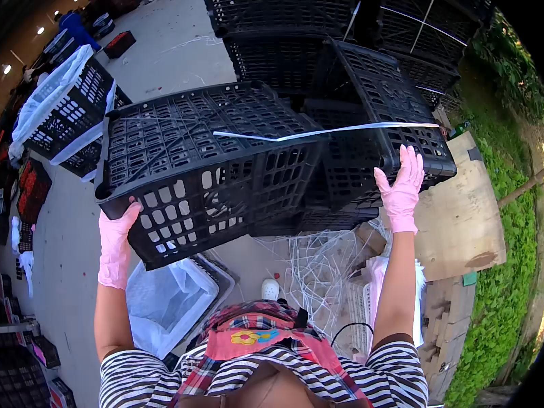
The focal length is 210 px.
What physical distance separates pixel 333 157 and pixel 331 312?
1002mm

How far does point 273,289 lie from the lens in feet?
3.950

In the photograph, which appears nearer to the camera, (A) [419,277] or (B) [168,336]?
(B) [168,336]

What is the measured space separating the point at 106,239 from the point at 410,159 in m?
0.593

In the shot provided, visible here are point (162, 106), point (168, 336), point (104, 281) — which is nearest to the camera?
point (104, 281)

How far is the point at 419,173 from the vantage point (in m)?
0.359

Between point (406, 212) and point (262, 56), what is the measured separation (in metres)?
0.720

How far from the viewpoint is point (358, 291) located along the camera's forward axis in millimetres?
1048

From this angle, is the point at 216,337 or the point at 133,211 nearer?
the point at 216,337

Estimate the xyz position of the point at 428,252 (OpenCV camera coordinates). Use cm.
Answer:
(96.1, 27.6, 97.5)

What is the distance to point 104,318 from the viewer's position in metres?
0.223

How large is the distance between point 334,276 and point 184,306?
909 millimetres

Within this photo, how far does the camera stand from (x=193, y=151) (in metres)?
0.357

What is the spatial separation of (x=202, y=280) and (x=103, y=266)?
0.494 meters

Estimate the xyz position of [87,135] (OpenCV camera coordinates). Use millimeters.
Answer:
(-869, -349, 663)

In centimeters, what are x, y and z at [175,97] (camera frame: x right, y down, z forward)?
(-25.1, -29.1, 46.3)

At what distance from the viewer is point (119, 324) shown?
242 mm

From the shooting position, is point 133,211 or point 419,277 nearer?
point 133,211

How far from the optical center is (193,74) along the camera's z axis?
1.724 meters

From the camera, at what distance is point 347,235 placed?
130.1cm

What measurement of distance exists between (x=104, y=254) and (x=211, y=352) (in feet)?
0.806

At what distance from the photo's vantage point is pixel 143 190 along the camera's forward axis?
294mm

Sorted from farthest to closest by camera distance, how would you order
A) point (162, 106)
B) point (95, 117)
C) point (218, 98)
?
point (95, 117)
point (218, 98)
point (162, 106)
